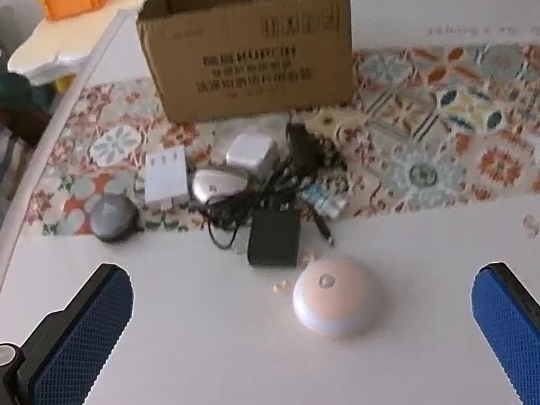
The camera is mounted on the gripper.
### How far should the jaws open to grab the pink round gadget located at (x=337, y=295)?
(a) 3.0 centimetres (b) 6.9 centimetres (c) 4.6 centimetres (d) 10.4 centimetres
b

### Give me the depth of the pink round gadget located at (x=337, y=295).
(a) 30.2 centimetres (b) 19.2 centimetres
a

